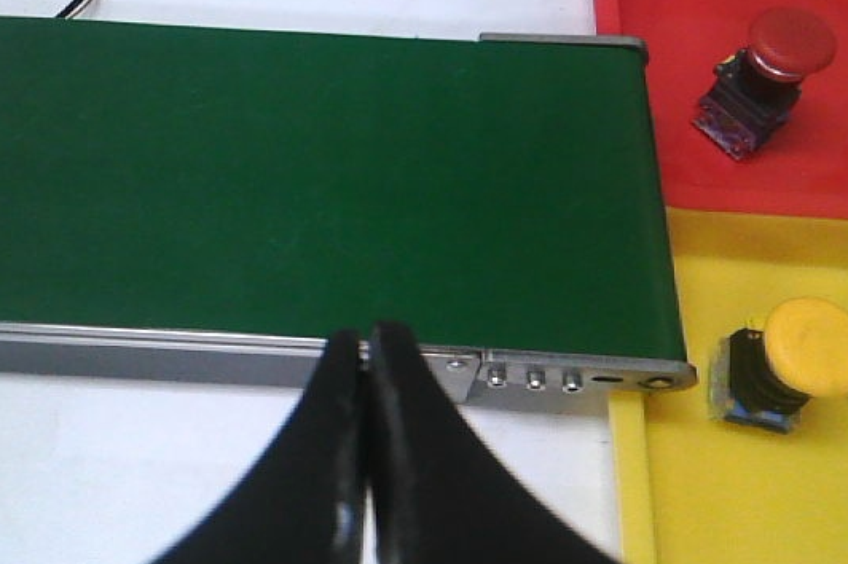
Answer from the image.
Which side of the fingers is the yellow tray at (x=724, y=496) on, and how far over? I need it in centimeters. It's 14.7 cm right.
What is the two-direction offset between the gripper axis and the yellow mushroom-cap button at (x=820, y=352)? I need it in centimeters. In the gripper's frame, pointing the fingers straight at the yellow mushroom-cap button at (x=820, y=352) calls for a shift of 16.1 cm right and 9.0 cm down.
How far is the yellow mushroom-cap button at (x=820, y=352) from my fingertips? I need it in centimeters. The fingertips are 23.6 cm from the yellow mushroom-cap button at (x=820, y=352).
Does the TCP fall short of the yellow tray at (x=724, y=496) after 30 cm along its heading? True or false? False.
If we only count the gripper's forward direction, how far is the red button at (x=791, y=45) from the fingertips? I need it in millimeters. 255 mm more.
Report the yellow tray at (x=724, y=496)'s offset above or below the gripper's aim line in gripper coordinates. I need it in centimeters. For the arm to point straight at the yellow tray at (x=724, y=496), its up/down shift in the gripper frame is 17.1 cm down.
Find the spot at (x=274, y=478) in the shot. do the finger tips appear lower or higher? The finger tips are higher in the shot.
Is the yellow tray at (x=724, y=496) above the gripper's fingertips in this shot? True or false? False.
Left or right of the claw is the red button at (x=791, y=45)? Right.
